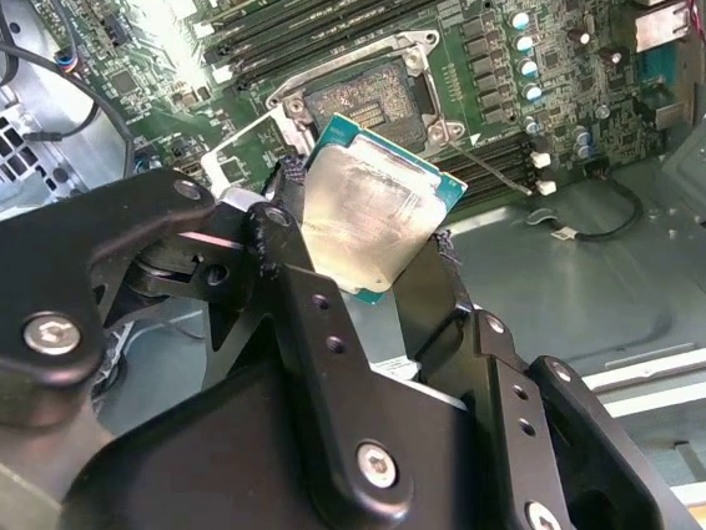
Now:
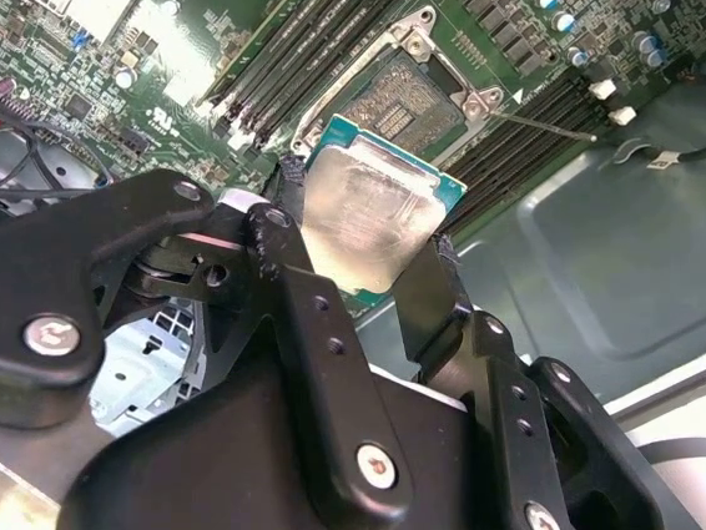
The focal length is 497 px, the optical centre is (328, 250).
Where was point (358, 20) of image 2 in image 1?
[374, 15]
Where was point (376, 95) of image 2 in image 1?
[361, 87]
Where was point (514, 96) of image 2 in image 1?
[471, 137]
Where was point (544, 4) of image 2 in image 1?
[524, 71]
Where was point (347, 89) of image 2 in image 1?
[340, 71]
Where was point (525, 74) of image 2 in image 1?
[488, 122]
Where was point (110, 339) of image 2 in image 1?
hidden
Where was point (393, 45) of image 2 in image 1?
[394, 50]
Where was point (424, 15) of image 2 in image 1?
[429, 37]
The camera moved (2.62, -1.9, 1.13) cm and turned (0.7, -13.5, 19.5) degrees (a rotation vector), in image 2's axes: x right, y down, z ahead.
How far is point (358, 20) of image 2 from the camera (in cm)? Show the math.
Match in image 1: (374, 15)
Lens distortion: small
Corrected for the turn = (374, 15) rotated by (-0.7, 13.5, -19.5) degrees = (410, -7)
Parallax in x = 410 − 358 = 52 px
Pixels from centre = 410 − 328 = 82 px
Depth = (focal length × move right − pixels from centre × move ahead) / parallax = (497 × 2.62 − 82 × 1.13) / 52 = (1302.14 − 92.66) / 52 = 1209.48 / 52 = 23.3 cm
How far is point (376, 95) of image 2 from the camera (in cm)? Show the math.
Match in image 1: (361, 87)
Lens distortion: small
Corrected for the turn = (361, 87) rotated by (-0.7, 13.5, -19.5) degrees = (422, 67)
Parallax in x = 422 − 376 = 46 px
Pixels from centre = 422 − 328 = 94 px
Depth = (focal length × move right − pixels from centre × move ahead) / parallax = (497 × 2.62 − 94 × 1.13) / 46 = (1302.14 − 106.22) / 46 = 1195.92 / 46 = 26.0 cm
